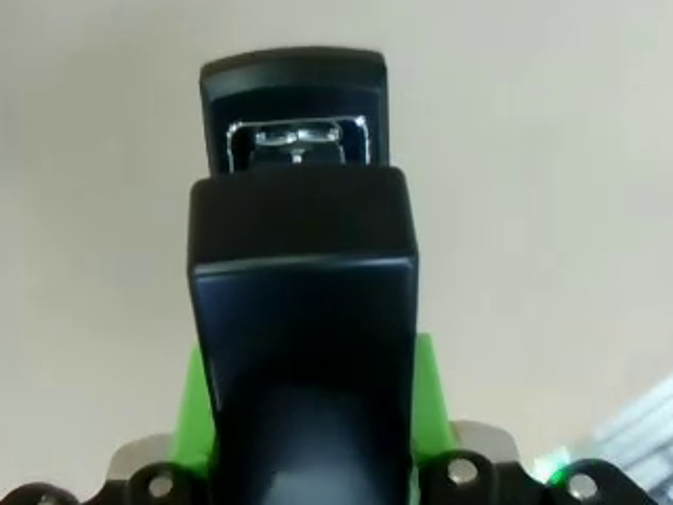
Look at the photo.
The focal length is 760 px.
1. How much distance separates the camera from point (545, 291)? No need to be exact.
33 cm
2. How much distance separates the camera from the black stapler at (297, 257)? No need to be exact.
9 cm
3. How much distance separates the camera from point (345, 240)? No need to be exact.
9 cm
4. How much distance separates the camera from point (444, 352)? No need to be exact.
33 cm
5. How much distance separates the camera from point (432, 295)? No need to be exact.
31 cm
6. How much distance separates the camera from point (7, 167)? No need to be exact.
24 cm
